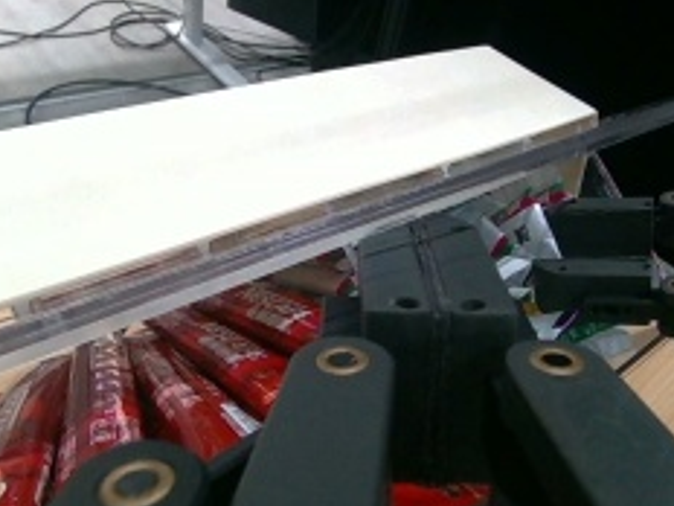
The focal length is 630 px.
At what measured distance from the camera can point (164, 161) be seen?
184mm

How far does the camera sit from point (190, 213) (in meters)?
0.170

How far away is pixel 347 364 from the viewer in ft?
0.251

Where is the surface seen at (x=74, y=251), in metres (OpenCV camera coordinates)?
(-0.062, 0.000, 0.153)

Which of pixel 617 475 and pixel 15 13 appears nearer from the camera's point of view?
pixel 617 475

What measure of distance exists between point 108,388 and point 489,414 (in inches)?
4.71

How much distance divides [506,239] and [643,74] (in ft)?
3.816

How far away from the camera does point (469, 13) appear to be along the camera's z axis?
148.9cm

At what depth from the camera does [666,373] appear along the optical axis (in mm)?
509

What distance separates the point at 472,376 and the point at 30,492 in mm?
105

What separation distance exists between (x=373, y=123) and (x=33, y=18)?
2292mm

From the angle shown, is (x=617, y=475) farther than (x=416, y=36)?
No

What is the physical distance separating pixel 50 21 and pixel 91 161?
2273 millimetres

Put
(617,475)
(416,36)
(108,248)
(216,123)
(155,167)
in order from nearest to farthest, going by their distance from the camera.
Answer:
(617,475) → (108,248) → (155,167) → (216,123) → (416,36)

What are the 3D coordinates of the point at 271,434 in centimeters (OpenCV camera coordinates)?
(-0.6, 1.8, 6.3)

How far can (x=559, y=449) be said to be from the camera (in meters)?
0.060

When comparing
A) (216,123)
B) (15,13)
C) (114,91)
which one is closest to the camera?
(216,123)

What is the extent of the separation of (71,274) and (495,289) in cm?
10.0

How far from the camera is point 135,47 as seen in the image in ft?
6.941

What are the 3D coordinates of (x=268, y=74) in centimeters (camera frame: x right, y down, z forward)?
(-21.9, -58.1, 209.1)

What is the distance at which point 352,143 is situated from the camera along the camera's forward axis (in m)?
0.208

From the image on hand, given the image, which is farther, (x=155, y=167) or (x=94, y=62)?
(x=94, y=62)

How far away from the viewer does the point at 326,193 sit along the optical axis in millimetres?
187
